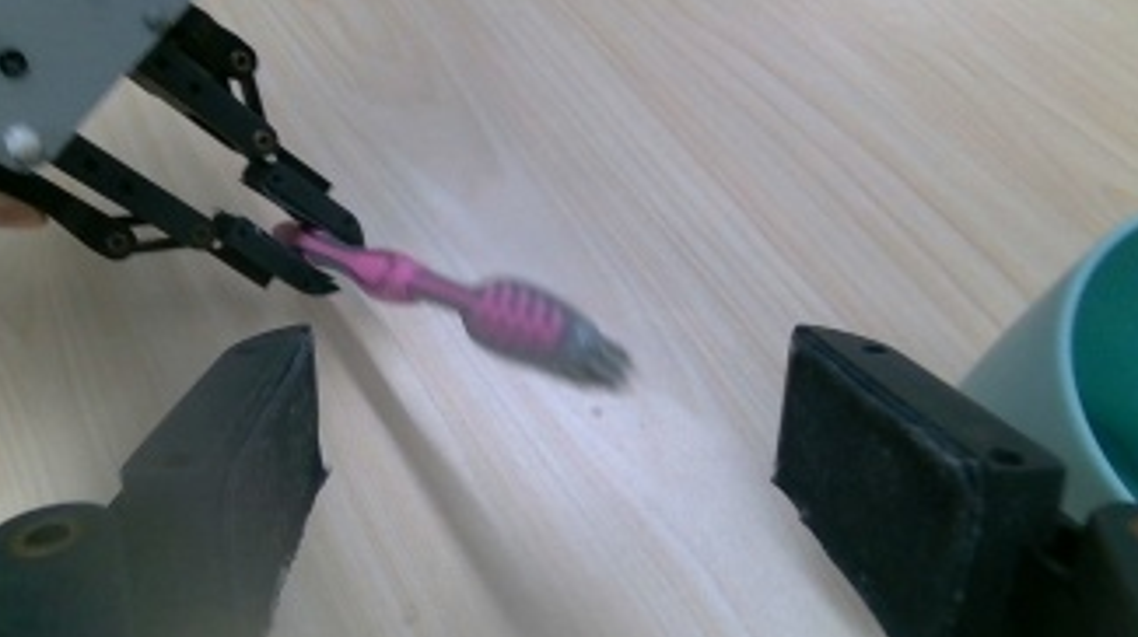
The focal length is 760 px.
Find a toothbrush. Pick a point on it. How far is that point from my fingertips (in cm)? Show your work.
Where the fingertips would meet: pixel (542, 372), depth ≈ 11.2 cm
Toothbrush: pixel (383, 267), depth ≈ 23.2 cm
Ahead = object depth - fingertip depth = 23.2 - 11.2 = 12.0 cm
Right of the fingertips ≈ -3.9 cm
Down from the fingertips ≈ -2.5 cm
Straight-line distance = sqrt(ahead^2 + right^2 + down^2) = sqrt(12.0^2 + (-3.9)^2 + (-2.5)^2) = 12.9 cm
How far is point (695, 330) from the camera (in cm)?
25.6
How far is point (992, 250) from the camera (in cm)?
25.5
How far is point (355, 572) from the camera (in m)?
0.237
